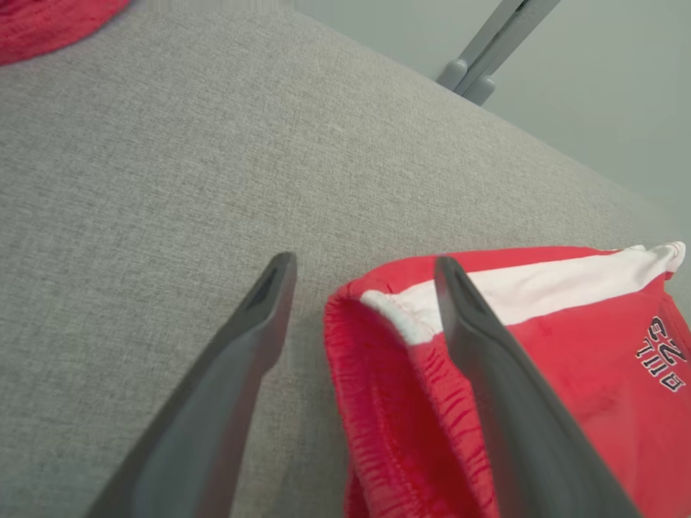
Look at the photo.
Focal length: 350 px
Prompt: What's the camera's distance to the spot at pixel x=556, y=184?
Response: 31.0 centimetres

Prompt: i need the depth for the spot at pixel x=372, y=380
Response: 12.2 centimetres

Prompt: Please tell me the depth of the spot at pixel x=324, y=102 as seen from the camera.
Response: 22.2 centimetres

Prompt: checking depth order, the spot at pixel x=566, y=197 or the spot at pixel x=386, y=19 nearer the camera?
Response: The spot at pixel x=566, y=197

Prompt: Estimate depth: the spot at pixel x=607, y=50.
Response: 56.8 centimetres

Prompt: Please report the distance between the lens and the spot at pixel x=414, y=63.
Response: 64.4 centimetres

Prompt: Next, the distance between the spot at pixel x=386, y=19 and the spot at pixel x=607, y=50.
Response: 39.1 centimetres

